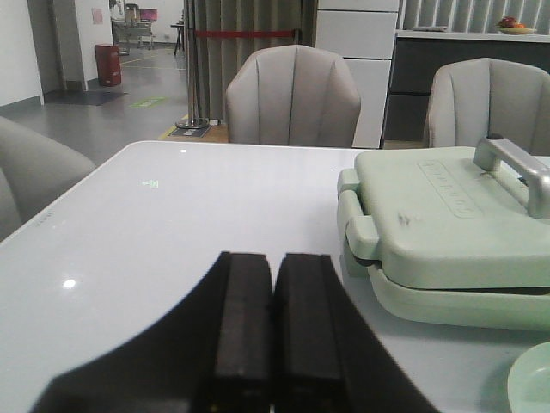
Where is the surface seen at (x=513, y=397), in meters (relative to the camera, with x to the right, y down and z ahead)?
(0.170, 0.150, 0.303)

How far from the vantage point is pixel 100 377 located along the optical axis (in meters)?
0.06

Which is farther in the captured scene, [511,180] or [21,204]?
[21,204]

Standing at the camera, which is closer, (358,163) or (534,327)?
(534,327)

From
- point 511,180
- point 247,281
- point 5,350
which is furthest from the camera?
point 511,180

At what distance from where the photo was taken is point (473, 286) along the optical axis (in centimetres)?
34.0

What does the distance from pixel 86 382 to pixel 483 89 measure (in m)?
1.49

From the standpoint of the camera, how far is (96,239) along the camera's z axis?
52.9cm

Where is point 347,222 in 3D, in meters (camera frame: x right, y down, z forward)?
(0.074, 0.036, 0.435)

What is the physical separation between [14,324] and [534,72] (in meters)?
1.46

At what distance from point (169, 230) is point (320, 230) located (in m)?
0.20

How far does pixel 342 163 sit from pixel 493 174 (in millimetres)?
398

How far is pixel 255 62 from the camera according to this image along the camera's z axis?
61.53 inches

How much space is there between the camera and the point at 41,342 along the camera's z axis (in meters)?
0.36

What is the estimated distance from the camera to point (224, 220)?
0.59m

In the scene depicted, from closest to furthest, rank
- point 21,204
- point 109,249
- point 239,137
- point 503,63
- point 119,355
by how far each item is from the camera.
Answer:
1. point 119,355
2. point 109,249
3. point 21,204
4. point 503,63
5. point 239,137

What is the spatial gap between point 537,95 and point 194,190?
1148mm

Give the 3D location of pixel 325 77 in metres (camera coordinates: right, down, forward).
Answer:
(0.182, -0.405, 1.552)

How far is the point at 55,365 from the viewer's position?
341 millimetres

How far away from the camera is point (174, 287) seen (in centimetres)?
44.1

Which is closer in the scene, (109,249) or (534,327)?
(534,327)

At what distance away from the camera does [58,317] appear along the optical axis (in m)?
0.39

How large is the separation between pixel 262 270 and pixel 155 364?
1.62 inches
